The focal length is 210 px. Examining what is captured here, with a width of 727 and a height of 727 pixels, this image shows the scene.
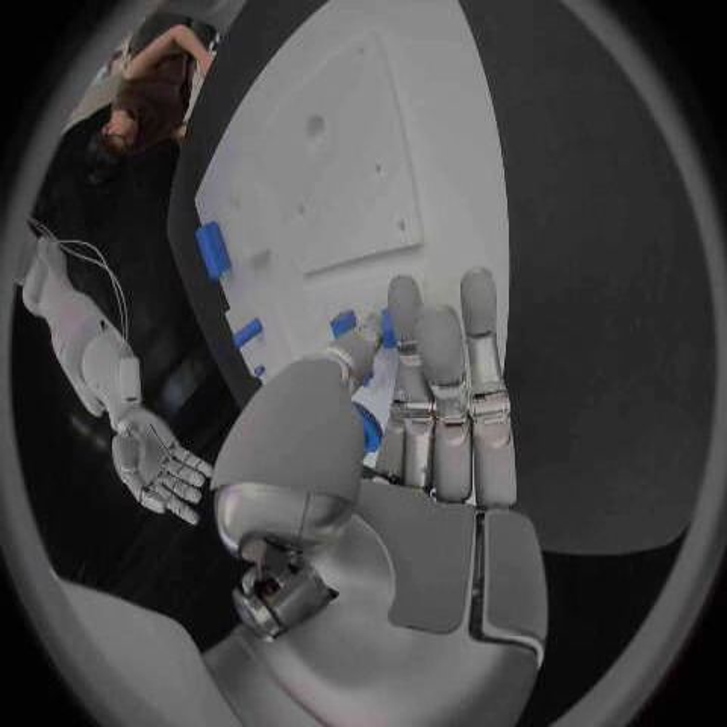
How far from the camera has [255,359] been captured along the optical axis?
0.31 meters

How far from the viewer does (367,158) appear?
4.00 inches

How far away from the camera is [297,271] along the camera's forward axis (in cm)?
18.4

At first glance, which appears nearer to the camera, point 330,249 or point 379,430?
point 330,249

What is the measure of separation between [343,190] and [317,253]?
1.89 inches

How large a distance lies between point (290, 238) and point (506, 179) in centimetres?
16.9

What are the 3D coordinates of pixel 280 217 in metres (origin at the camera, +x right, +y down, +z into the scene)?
(-0.077, -0.105, 0.161)

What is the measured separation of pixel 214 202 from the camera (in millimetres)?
204

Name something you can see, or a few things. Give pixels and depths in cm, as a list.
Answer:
- small blue peg (344, 321): 15.4 cm

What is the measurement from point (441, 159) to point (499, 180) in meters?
0.03

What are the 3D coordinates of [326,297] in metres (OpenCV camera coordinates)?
(-0.036, -0.046, 0.177)

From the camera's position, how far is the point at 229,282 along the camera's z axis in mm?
271

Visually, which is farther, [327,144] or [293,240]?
[293,240]

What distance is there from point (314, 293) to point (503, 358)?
0.16 meters

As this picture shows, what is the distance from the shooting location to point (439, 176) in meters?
0.10

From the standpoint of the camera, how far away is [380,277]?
144 millimetres

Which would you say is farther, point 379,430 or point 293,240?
point 379,430

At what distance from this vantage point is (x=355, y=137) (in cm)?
9.8
